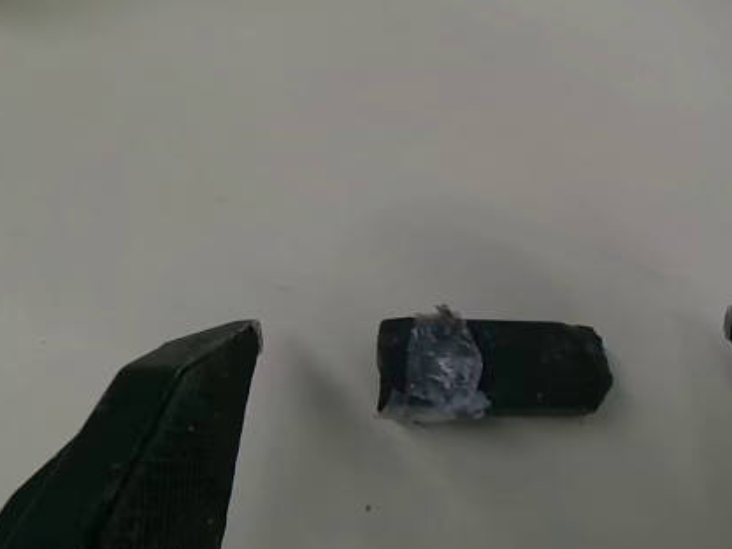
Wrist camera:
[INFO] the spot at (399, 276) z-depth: 0.119 m
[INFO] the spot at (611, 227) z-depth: 0.123 m
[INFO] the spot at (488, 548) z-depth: 0.106 m
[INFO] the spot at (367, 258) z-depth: 0.120 m
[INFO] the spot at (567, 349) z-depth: 0.107 m
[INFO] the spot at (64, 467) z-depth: 0.065 m
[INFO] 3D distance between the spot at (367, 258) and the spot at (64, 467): 0.064 m
